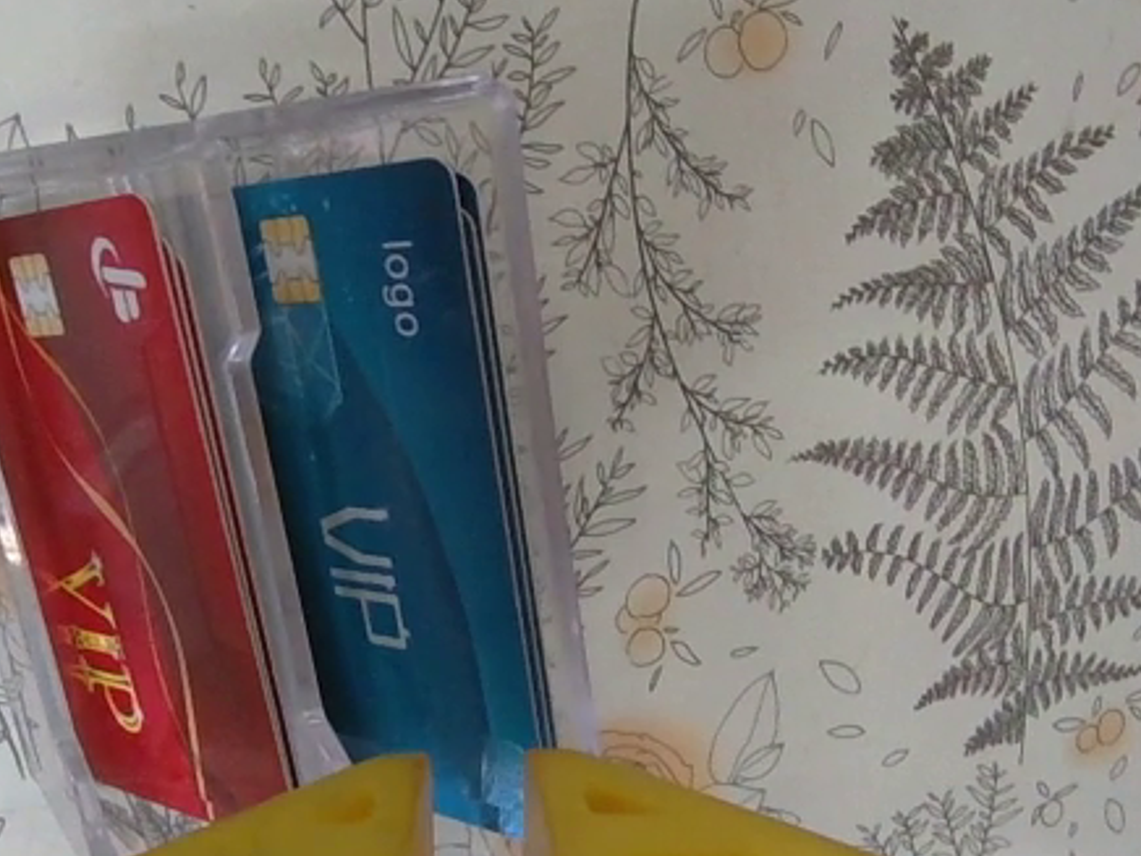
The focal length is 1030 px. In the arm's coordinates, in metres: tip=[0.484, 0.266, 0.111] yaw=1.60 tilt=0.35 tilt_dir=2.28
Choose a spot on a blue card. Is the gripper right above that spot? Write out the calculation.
Blue card: at (380, 435)
Where the gripper would land: (386, 610)
Error right in the picture ~ 0.000 m
Error up in the picture ~ 0.023 m
Picture right, in the arm's axes = (cos(yaw), sin(yaw)) = (cos(1.60), sin(1.60)) = (-0.029, 1.000)
Picture up, in the arm's axes = (-sin(yaw), cos(yaw)) = (-1.000, -0.029)
Move = error right * picture right + error up * picture up = 0.000 * (-0.029, 1.000) + 0.023 * (-1.000, -0.029) = (-0.023, -0.001) m
Target = tip + move = (0.484, 0.266) + (-0.023, -0.001) = (0.461, 0.265) m
Length of the move = sqrt((-0.023)**2 + (-0.001)**2) = 0.023 m
Lined up (within 0.02 m)? 0.023 >= 0.02, so no
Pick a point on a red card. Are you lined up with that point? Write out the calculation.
Red card: at (121, 490)
Where the gripper would land: (386, 610)
Error right in the picture ~ -0.033 m
Error up in the picture ~ 0.016 m
Picture right, in the arm's axes = (cos(yaw), sin(yaw)) = (cos(1.60), sin(1.60)) = (-0.029, 1.000)
Picture up, in the arm's axes = (-sin(yaw), cos(yaw)) = (-1.000, -0.029)
Move = error right * picture right + error up * picture up = -0.033 * (-0.029, 1.000) + 0.016 * (-1.000, -0.029) = (-0.015, -0.033) m
Target = tip + move = (0.484, 0.266) + (-0.015, -0.033) = (0.469, 0.233) m
Length of the move = sqrt((-0.015)**2 + (-0.033)**2) = 0.036 m
Lined up (within 0.02 m)? 0.036 >= 0.02, so no
